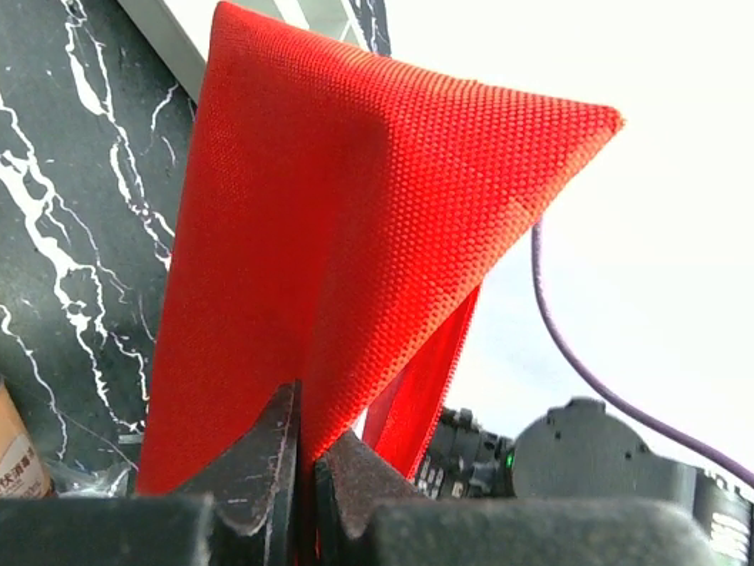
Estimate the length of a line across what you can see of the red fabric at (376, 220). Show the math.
Real span: about 7.9 cm
Opposite edges: (309, 467), (418, 68)
Span in pixels = sqrt((418 - 309)^2 + (467 - 68)^2) = 414 px
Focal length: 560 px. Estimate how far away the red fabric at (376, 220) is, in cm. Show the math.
Distance = focal length * real span / span in pixels = 560 * 7.9 / 414 = 10.7 cm
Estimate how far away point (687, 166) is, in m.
0.49
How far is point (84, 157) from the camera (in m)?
0.26
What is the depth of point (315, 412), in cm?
10.3
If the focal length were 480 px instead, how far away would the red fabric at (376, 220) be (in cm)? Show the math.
Distance = focal length * real span / span in pixels = 480 * 7.9 / 414 = 9.2 cm
